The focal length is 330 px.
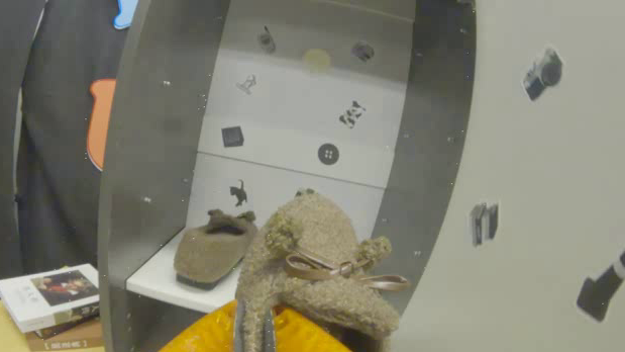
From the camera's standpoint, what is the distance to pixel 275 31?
1.770ft

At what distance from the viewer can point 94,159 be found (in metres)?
0.726

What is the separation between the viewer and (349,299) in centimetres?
14.7

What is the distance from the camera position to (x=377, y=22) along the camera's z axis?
0.546 meters

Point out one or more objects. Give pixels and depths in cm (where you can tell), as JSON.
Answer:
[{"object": "fuzzy brown shoe", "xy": [323, 266], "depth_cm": 16.3}, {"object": "white shelf", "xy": [161, 276], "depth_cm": 36.9}, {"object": "shoe cabinet", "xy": [155, 110], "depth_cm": 34.1}, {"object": "cabinet door", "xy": [582, 161]}]

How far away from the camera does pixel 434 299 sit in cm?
30.7

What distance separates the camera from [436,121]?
16.42 inches

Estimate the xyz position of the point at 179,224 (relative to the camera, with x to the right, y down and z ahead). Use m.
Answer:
(-0.228, 0.097, 0.526)

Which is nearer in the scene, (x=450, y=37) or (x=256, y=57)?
(x=450, y=37)

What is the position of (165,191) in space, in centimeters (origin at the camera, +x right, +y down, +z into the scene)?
(-20.8, 2.6, 42.8)

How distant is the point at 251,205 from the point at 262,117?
0.180 meters

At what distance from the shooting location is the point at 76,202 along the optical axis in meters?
0.722

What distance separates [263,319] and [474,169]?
0.269 m

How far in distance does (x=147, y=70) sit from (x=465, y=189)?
14.26 inches

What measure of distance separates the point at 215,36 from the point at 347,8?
0.258 metres

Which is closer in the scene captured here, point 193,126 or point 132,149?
point 132,149

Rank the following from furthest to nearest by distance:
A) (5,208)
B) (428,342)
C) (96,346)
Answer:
(5,208)
(96,346)
(428,342)

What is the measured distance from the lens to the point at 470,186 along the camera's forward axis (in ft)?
1.011
